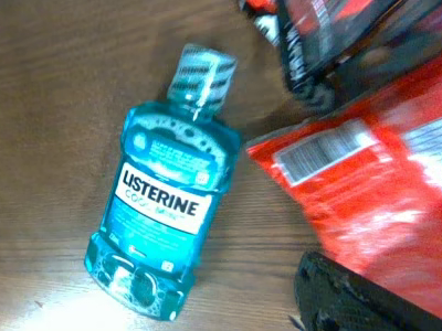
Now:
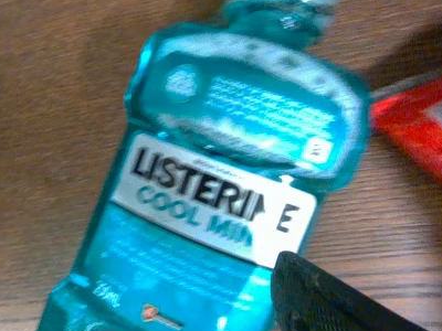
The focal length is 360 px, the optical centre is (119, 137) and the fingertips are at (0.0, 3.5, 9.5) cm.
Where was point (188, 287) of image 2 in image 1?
[147, 238]
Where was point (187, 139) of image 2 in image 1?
[143, 169]
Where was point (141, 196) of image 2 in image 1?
[127, 194]
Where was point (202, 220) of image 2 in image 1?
[152, 208]
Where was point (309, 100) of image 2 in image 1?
[197, 154]
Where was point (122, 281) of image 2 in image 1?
[119, 233]
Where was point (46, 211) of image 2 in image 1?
[93, 192]
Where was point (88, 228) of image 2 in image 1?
[107, 206]
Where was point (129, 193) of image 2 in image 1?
[122, 191]
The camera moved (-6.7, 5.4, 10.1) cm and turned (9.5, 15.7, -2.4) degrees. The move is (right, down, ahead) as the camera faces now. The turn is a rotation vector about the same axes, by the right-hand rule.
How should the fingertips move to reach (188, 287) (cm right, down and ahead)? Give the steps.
Match in image 1: (147, 238)
Lens distortion: small
With the camera's turn undone = (147, 238) rotated by (-9.5, -15.7, 2.4) degrees = (40, 308)
Disparity in x = 40 - 188 = -148 px
Pixels from centre = 40 - 119 = -79 px
Depth = (focal length * move right - pixels from centre * move ahead) / disparity = (360 * (-6.7) - (-79) * 10.1) / (-148) = (-2412 - (-797.9)) / (-148) = -1614.1 / (-148) = 10.9 cm
Right of the camera = (x - centre x) * depth / focal length = (188 - 119) * 10.9 / 360 = 2.1 cm
Down from the camera = (y - centre y) * depth / focal length = (287 - 137) * 10.9 / 360 = 4.5 cm
Offset = (right, down, depth) - fingertips = (2.1, 4.5, 10.9) - (0.0, 3.5, 9.5) = (2.1, 1.0, 1.4) cm
Between the fingers? maybe
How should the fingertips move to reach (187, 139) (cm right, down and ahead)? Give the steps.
Match in image 1: (143, 169)
Lens distortion: small
With the camera's turn undone = (143, 169) rotated by (-9.5, -15.7, 2.4) degrees = (39, 231)
Disparity in x = 39 - 187 = -148 px
Pixels from centre = 39 - 119 = -80 px
Depth = (focal length * move right - pixels from centre * move ahead) / disparity = (360 * (-6.7) - (-80) * 10.1) / (-148) = (-2412 - (-808)) / (-148) = -1604 / (-148) = 10.8 cm
Right of the camera = (x - centre x) * depth / focal length = (187 - 119) * 10.8 / 360 = 2.0 cm
Down from the camera = (y - centre y) * depth / focal length = (139 - 137) * 10.8 / 360 = 0.1 cm
Offset = (right, down, depth) - fingertips = (2.0, 0.1, 10.8) - (0.0, 3.5, 9.5) = (2.0, -3.4, 1.3) cm
Between the fingers? no
